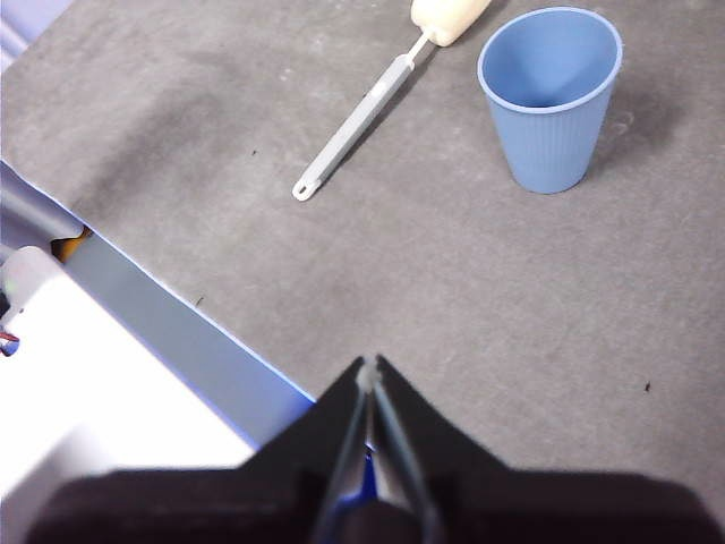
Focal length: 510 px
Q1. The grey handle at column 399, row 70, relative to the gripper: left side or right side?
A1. right

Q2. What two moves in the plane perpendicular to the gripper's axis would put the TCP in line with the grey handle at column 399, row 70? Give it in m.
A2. right: 0.026 meters, then up: 0.073 meters

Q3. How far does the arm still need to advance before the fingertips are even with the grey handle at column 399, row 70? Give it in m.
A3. roughly 0.381 meters

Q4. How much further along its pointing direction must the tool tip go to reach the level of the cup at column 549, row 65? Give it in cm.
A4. roughly 26.5 centimeters

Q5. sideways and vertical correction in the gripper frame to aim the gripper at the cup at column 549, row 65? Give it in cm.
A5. right: 12.3 centimeters, then up: 7.6 centimeters

